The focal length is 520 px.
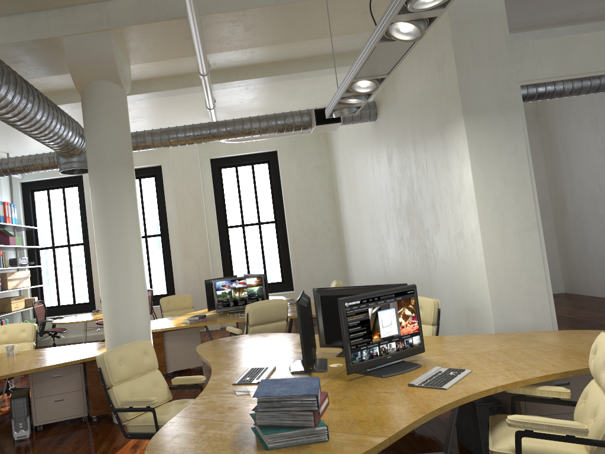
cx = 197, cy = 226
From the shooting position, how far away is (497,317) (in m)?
5.03

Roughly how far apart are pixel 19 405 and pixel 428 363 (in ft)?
13.2

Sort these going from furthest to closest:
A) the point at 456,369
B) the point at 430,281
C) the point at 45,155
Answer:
the point at 45,155 > the point at 430,281 > the point at 456,369

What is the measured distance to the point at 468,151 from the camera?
16.8ft

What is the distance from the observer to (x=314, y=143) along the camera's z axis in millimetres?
12125

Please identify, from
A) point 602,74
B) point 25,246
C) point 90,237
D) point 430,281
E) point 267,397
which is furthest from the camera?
point 90,237

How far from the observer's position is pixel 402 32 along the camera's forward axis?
317 cm

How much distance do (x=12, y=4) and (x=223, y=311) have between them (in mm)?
5099

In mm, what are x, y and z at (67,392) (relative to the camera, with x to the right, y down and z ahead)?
(-1433, 1816, 5742)

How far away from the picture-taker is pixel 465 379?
322 cm

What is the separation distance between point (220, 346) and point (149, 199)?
46.2 ft

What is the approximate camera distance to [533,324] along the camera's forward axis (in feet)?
16.4

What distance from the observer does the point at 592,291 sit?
10.6 metres

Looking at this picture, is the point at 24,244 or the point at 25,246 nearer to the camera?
the point at 25,246

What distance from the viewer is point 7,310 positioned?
35.0 ft

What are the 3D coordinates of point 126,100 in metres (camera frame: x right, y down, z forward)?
(-0.81, -1.44, 5.94)

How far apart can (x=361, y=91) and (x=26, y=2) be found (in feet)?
11.4

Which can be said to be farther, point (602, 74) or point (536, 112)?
point (536, 112)

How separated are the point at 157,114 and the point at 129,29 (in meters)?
4.42

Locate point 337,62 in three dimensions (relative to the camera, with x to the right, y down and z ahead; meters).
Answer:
(2.11, -2.49, 7.94)

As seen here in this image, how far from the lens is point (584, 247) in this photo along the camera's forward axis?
10.7 metres

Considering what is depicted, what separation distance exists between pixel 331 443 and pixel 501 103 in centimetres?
420

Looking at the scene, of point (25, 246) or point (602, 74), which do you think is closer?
point (602, 74)
